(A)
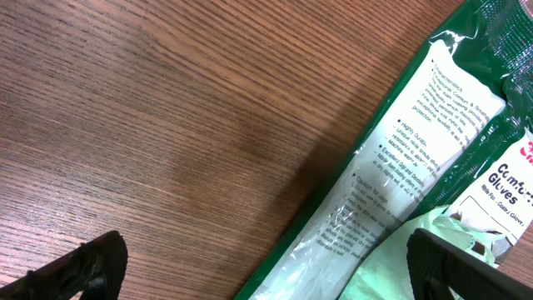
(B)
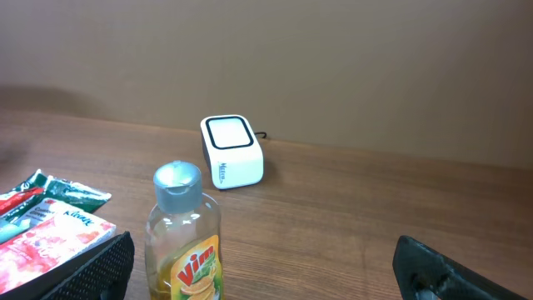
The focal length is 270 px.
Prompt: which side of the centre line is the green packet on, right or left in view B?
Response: left

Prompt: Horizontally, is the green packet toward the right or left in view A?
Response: right

